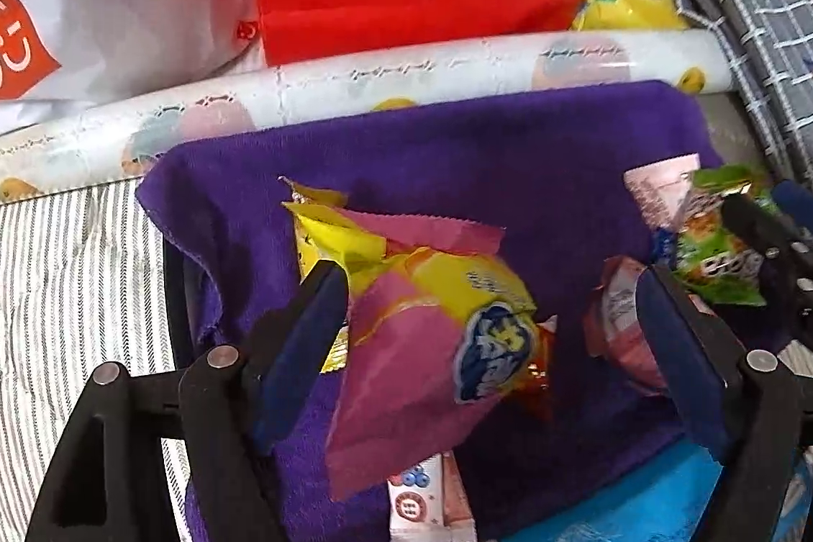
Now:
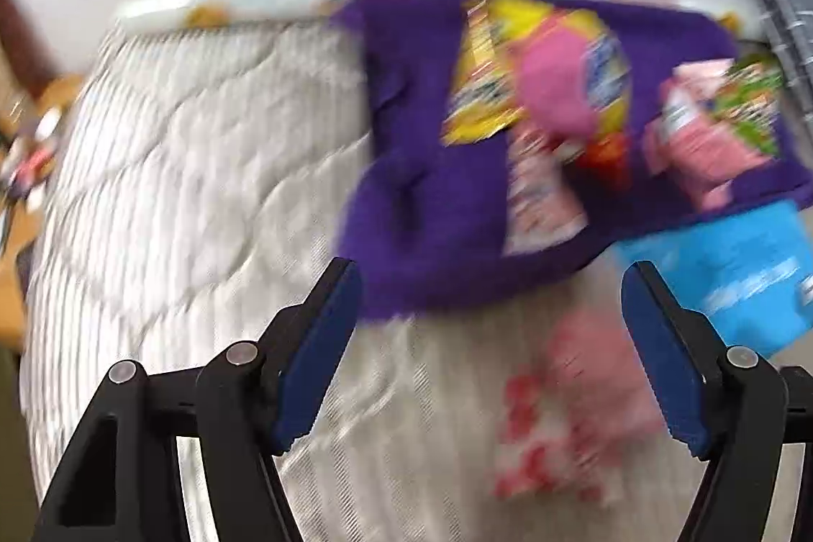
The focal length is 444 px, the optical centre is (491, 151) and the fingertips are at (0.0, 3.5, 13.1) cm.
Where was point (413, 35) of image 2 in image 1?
[243, 198]
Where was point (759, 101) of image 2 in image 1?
[739, 252]
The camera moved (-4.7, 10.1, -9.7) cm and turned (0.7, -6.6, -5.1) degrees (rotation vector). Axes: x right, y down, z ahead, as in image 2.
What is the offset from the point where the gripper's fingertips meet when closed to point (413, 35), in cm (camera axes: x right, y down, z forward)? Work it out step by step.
Same point in image 1: (243, 198)
Lens distortion: noticeable, but triangulation still works here
Corrected for the turn = (243, 198) rotated by (-0.7, 6.6, 5.1) degrees = (303, 182)
Shift in y = 182 - 35 = 147 px
Pixels from centre = 182 - 151 = 31 px
Depth = (focal length * move down - pixels from centre * move ahead) / shift = (444 * 10.1 - 31 * (-9.7)) / 147 = (4484.4 - (-300.7)) / 147 = 4785.1 / 147 = 32.6 cm
Right of the camera ≈ -5.9 cm
Down from the camera ≈ -8.8 cm
Offset = (right, down, depth) - fingertips = (-5.9, -8.8, 32.6) - (0.0, 3.5, 13.1) = (-5.9, -12.3, 19.5) cm
Would closing now pinch that exact spot? no
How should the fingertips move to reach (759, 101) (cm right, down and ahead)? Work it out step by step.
Same point in image 1: (739, 252)
Lens distortion: too large to triangulate
Depth ≈ 28.3 cm
Right of the camera ≈ 19.8 cm
Down from the camera ≈ -3.7 cm
Offset = (right, down, depth) - fingertips = (19.8, -3.7, 28.3) - (0.0, 3.5, 13.1) = (19.8, -7.2, 15.2) cm
Would closing now pinch that exact spot? no
